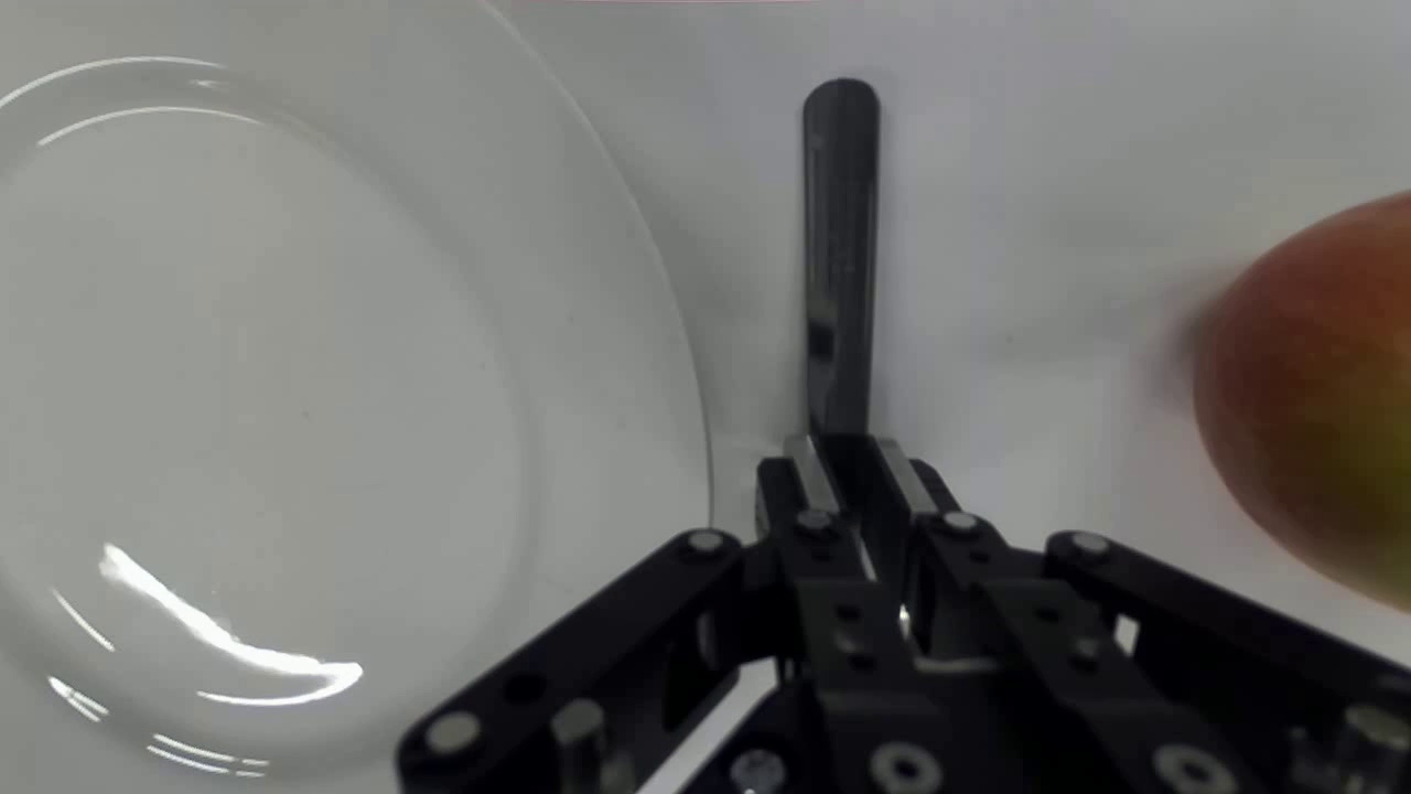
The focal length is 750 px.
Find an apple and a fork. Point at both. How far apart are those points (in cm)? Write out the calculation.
Apple: at (1324, 398), depth ≈ 10.9 cm
Fork: at (840, 254), depth ≈ 16.4 cm
Difference across the image ≈ 6.7 cm
Depth difference = 16.4 − 10.9 = 5.5 cm
Total distance = √(difference across the image² + depth difference²) = √(6.7² + 5.5²) = 8.7 cm
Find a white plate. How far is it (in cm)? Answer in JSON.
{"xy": [331, 363], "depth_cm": 18.4}
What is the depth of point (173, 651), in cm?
20.8
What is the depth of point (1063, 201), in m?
0.160
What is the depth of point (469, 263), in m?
0.174
